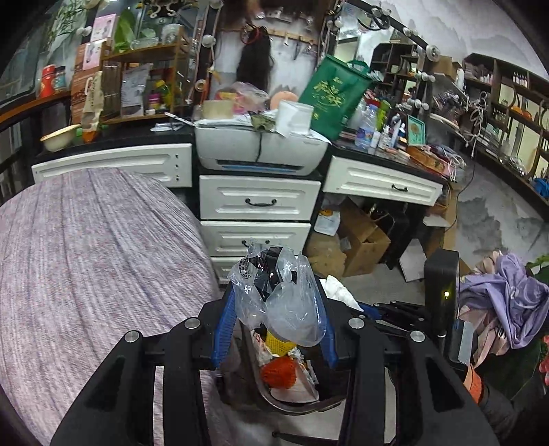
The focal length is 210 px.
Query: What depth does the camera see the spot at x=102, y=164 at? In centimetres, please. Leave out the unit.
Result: 50.7
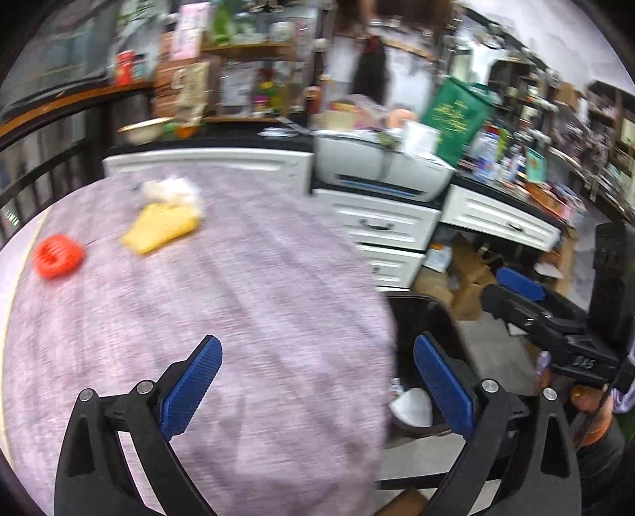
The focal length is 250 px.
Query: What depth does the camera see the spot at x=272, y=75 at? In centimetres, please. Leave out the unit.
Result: 74.4
